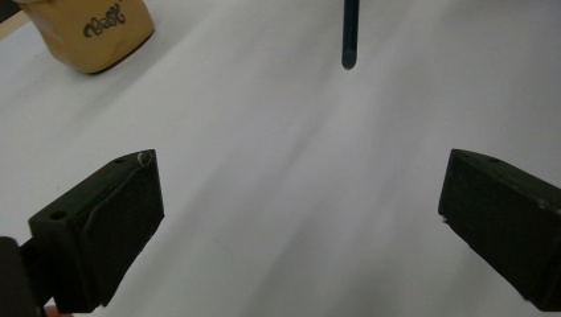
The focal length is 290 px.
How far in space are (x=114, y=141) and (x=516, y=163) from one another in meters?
0.234

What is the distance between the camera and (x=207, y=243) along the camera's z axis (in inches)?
5.73

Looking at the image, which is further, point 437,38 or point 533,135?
point 437,38

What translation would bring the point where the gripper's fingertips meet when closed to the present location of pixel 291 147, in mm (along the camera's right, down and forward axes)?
(-3, -9, 55)

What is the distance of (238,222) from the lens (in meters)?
0.148

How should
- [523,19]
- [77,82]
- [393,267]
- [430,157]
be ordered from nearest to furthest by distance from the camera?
[393,267] → [430,157] → [523,19] → [77,82]

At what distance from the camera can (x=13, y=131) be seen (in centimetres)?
21.7

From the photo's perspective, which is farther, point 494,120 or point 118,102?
point 118,102

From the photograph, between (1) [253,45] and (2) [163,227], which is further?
(1) [253,45]

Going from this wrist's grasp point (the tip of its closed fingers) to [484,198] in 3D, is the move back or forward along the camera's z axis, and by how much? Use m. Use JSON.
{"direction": "back", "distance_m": 0.034}

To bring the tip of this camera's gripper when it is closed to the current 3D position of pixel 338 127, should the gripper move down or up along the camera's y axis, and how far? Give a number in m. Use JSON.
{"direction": "up", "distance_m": 0.020}

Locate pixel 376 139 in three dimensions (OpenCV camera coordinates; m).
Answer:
(0.053, -0.011, 0.159)

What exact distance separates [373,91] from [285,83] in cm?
5.8

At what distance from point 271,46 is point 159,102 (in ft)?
0.301

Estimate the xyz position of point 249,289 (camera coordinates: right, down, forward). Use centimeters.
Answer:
(-1.4, 6.0, 13.1)

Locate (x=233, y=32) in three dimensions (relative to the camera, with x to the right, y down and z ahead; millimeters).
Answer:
(-38, -103, 233)

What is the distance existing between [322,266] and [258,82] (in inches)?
4.98

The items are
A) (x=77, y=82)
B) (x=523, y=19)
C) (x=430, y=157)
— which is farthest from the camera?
(x=77, y=82)

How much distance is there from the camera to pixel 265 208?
0.491 feet

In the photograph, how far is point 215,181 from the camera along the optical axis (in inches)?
6.44

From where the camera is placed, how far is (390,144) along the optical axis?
0.513ft

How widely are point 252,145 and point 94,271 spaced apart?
117 millimetres

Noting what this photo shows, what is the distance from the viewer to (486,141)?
14.7 centimetres

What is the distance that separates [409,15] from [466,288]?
182 mm

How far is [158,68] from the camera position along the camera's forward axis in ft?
0.740

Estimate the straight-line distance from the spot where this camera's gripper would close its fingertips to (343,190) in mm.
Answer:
45

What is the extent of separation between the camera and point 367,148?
0.517 feet
